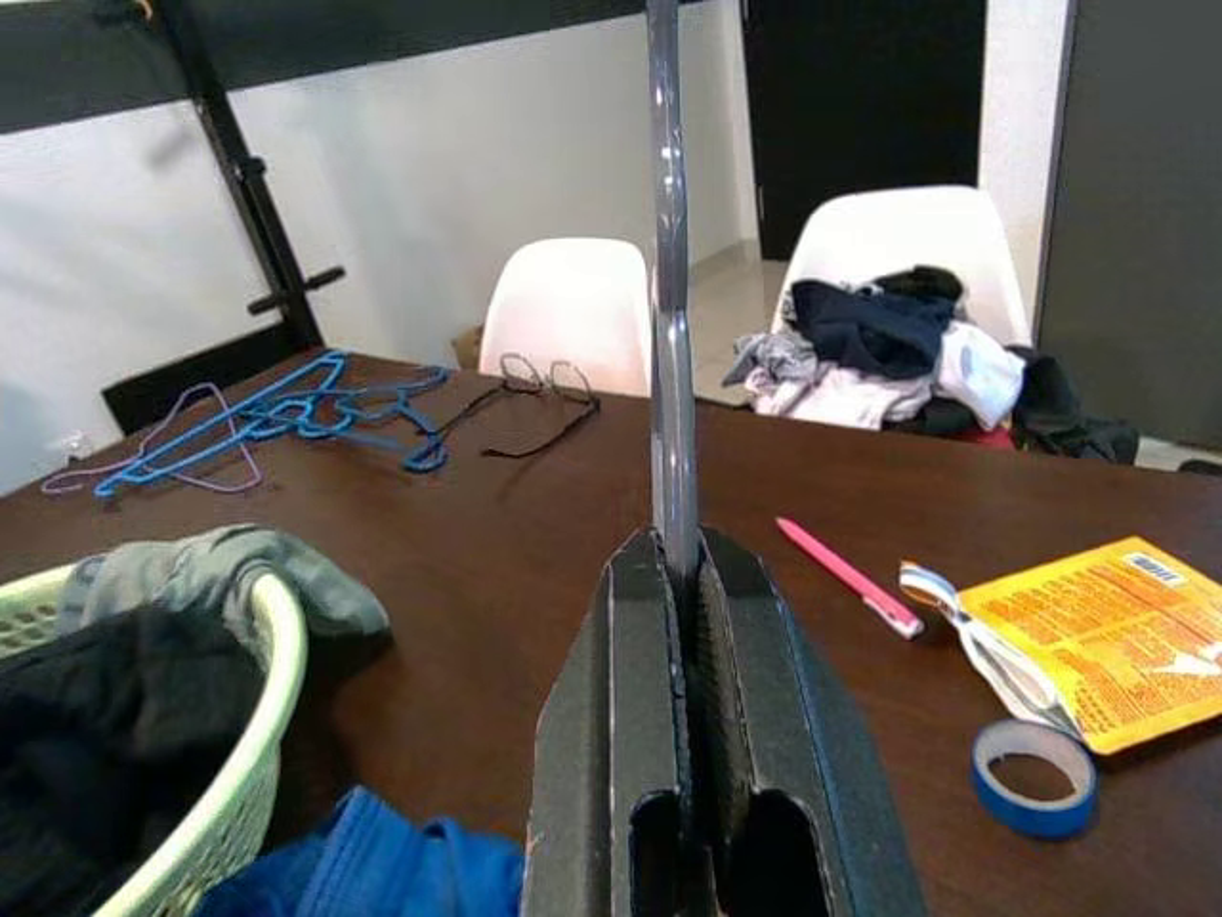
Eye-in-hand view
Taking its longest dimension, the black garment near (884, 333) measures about 19.0 cm.
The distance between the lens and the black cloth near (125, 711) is 37.1 cm.
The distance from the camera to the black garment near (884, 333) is 90.2 cm.
